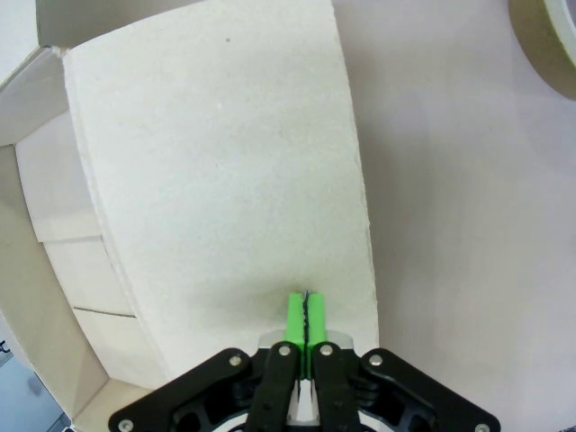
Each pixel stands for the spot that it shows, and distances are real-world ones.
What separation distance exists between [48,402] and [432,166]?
4.59 meters

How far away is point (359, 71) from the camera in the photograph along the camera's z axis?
0.585 feet

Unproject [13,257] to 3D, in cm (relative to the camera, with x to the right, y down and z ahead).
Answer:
(-31.1, 3.8, 26.5)

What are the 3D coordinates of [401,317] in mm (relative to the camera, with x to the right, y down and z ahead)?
(88, 72, 232)

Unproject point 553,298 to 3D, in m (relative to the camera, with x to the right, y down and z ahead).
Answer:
(0.217, 0.060, 0.193)

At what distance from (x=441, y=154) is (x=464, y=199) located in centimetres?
3.5

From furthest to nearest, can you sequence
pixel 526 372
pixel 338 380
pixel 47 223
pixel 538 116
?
1. pixel 47 223
2. pixel 526 372
3. pixel 538 116
4. pixel 338 380

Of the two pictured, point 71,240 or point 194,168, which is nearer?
point 194,168

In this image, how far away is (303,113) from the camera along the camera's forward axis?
0.11 meters

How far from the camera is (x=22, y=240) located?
280 millimetres

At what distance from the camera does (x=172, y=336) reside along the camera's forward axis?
0.494 feet

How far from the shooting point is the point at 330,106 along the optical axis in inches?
4.14

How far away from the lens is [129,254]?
13.7cm

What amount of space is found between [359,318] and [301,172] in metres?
0.07

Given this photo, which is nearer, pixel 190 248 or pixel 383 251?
pixel 190 248

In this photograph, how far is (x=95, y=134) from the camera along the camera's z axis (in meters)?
0.12

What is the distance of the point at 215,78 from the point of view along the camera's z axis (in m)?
0.10

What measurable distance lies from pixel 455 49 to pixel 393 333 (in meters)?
0.21

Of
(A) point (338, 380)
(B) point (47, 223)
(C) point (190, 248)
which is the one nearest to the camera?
(A) point (338, 380)

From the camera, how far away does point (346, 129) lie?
0.11m

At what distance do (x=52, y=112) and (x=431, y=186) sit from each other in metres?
0.31

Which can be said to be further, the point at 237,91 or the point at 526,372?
the point at 526,372

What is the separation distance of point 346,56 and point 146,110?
0.13 metres
